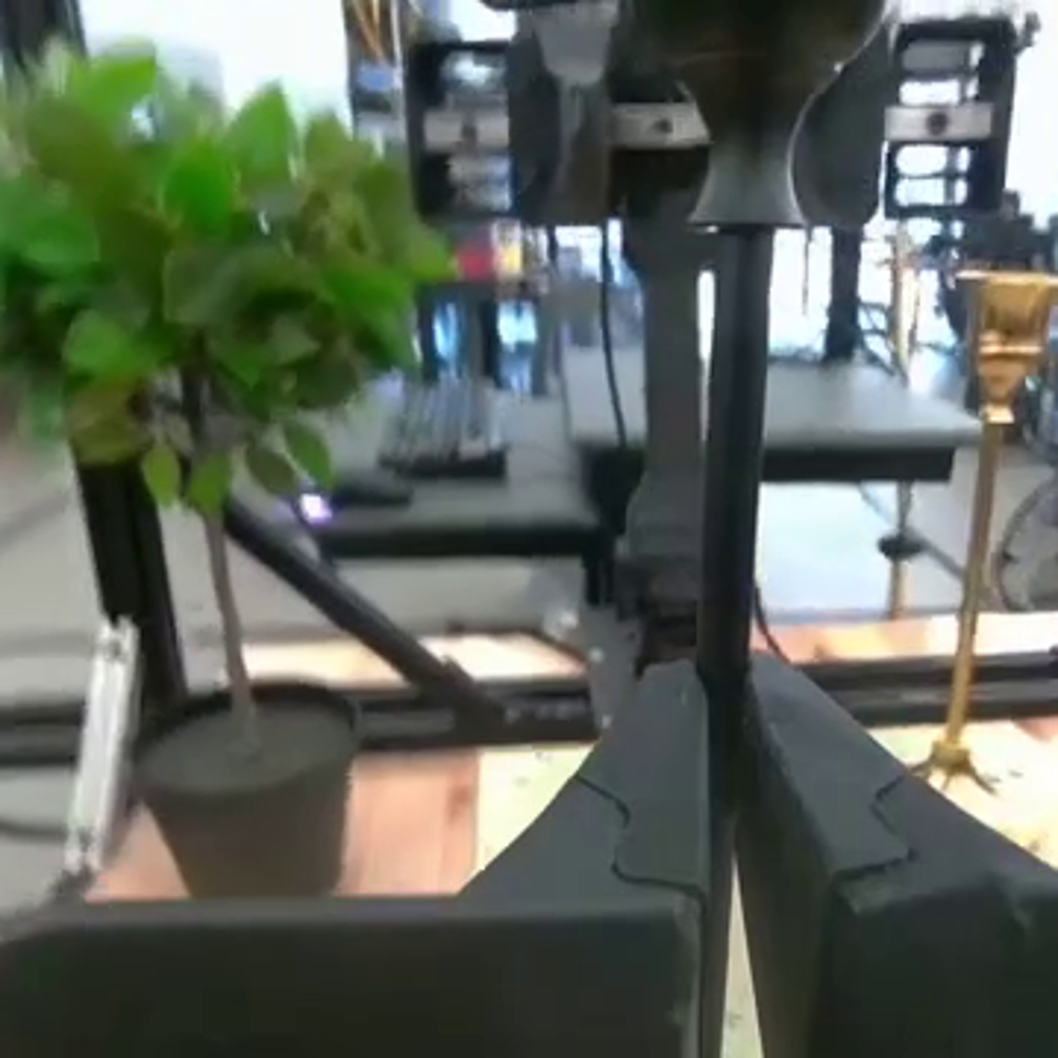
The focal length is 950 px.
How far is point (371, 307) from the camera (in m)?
0.375
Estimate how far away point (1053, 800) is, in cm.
61.3
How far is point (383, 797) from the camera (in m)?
0.618
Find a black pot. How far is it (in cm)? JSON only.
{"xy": [245, 794], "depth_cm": 46.1}
